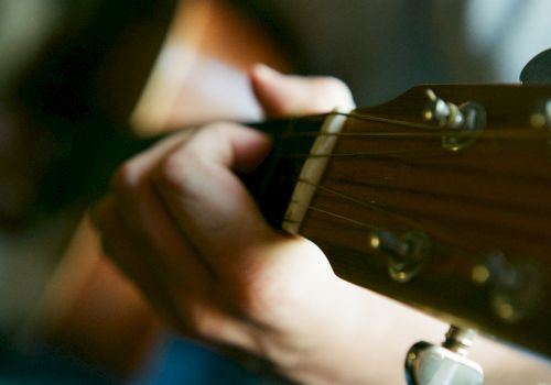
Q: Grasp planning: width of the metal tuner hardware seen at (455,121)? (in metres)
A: 0.015 metres.
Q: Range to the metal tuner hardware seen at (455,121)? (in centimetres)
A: 27.7 centimetres.
